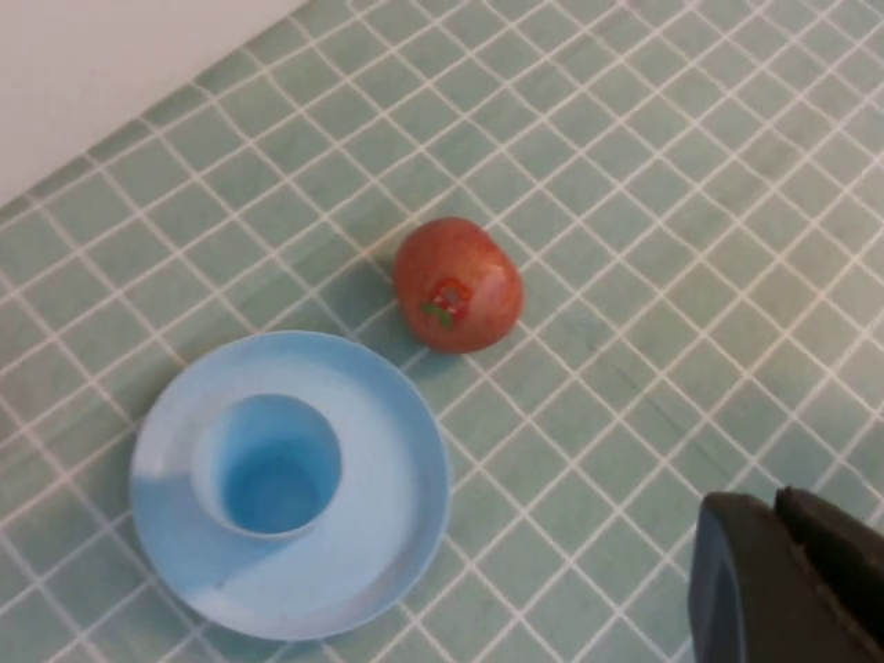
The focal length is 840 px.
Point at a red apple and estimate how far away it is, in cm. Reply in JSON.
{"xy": [456, 282], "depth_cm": 52.7}
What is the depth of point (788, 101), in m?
0.714
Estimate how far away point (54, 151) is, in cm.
58.5
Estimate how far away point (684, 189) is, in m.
0.659
